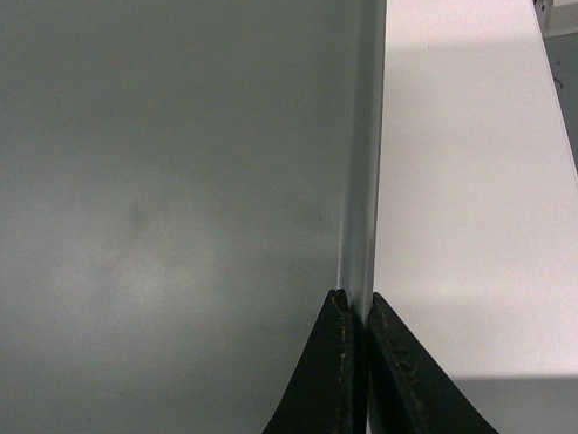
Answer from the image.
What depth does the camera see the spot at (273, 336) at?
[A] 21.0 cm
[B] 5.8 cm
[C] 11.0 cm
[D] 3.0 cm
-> C
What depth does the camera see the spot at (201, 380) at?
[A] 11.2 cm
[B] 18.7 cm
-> A
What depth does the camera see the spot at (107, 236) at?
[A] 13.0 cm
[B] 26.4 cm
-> A
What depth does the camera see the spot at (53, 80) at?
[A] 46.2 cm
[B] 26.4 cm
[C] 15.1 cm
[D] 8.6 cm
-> C
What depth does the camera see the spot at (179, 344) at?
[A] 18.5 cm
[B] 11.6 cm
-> B
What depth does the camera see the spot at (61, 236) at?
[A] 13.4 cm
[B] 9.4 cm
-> A
